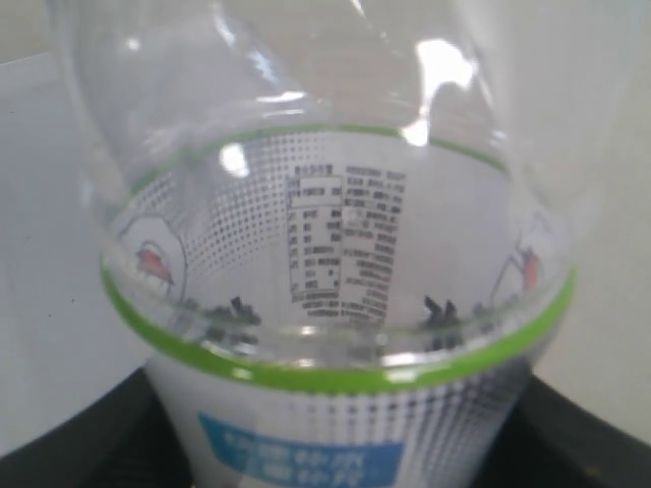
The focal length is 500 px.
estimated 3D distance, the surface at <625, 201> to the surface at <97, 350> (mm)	288
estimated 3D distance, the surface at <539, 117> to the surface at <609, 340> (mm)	166
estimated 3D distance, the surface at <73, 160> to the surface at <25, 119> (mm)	54
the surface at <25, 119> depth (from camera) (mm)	327
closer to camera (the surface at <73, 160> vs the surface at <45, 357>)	surface at <45, 357>
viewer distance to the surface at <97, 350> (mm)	236
